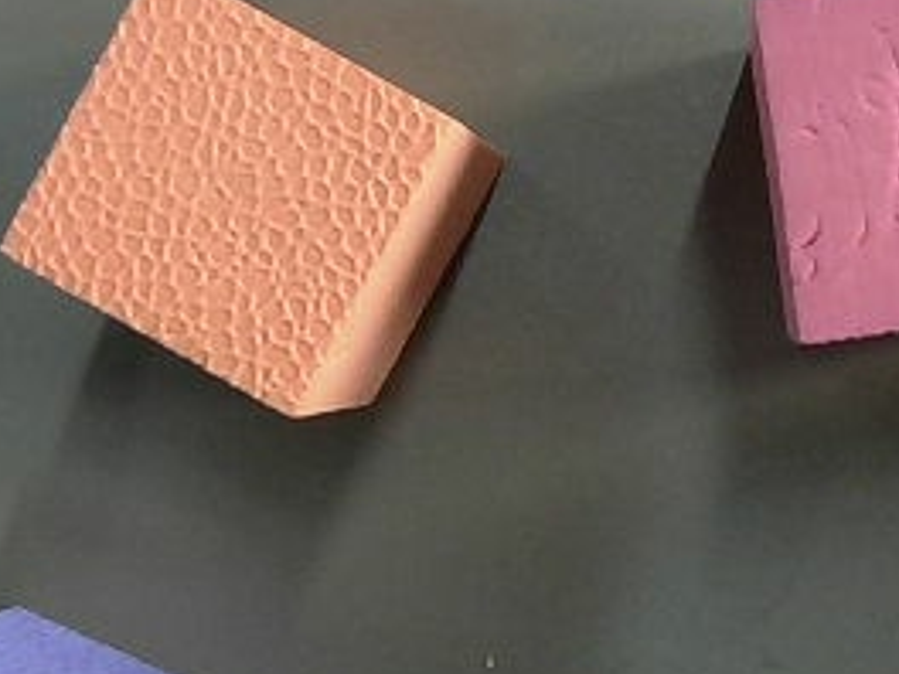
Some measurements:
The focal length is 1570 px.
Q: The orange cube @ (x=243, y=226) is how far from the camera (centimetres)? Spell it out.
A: twenty-seven centimetres
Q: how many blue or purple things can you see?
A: there's just one, partly in view.
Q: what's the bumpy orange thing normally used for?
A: stacking or building
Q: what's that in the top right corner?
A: it's a pink block with some small curved dents in it.
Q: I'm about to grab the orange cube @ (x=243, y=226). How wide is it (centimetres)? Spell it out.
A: eight centimetres
